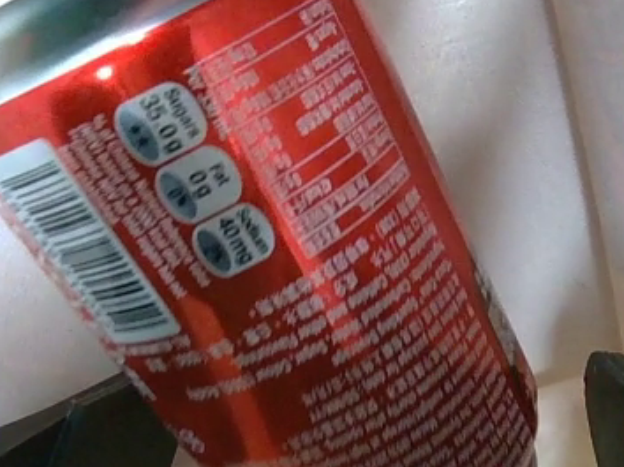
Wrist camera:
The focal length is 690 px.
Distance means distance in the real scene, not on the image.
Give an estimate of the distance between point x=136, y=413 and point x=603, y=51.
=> Roughly 4.4 inches in a straight line.
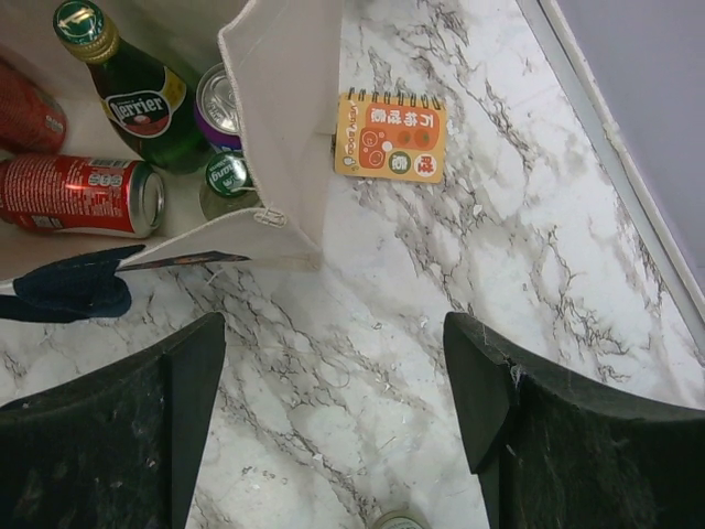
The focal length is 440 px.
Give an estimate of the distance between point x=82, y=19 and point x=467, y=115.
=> Roughly 13.2 inches in a straight line.
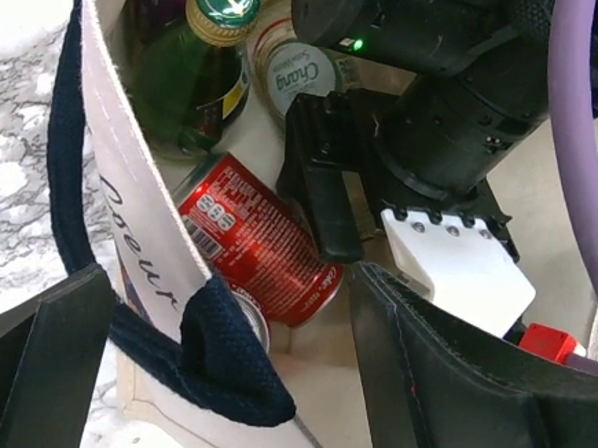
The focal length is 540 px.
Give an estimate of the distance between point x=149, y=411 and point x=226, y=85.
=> Roughly 8.6 inches in a straight line.
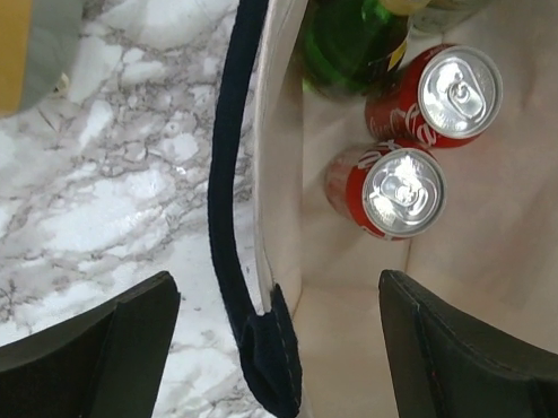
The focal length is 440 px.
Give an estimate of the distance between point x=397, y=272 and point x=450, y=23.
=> Roughly 10.3 inches in a straight line.
